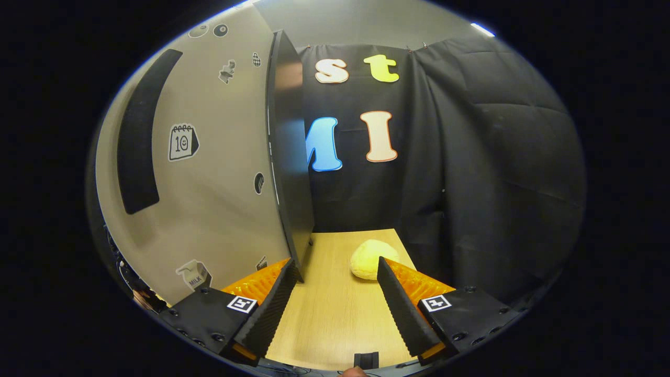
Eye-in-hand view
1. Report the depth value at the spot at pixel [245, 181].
about 0.242 metres
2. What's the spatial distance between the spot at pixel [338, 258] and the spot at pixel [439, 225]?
about 0.576 metres
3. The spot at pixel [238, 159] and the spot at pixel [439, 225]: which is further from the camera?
the spot at pixel [439, 225]
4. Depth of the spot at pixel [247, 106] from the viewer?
about 0.229 metres
